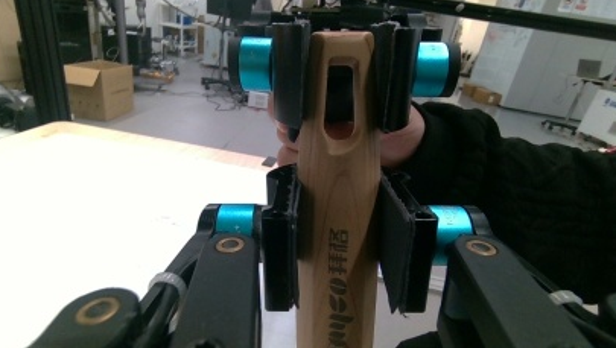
- Is the point at (282, 262) nearer than 6.2 inches to the camera or not? Return a boolean.
- True
- How much distance separates the camera from the point at (26, 262)?
- 11.8 inches.
- closer to camera: the point at (67, 75) or the point at (64, 193)?
- The point at (64, 193).
- Of the point at (571, 286) and the point at (116, 32), which lies nearer to the camera?
- The point at (571, 286).
- Depth reading at the point at (201, 161)?
- 22.3 inches.
- Say how far the point at (64, 193) is from the point at (26, 262).
- 5.1 inches.
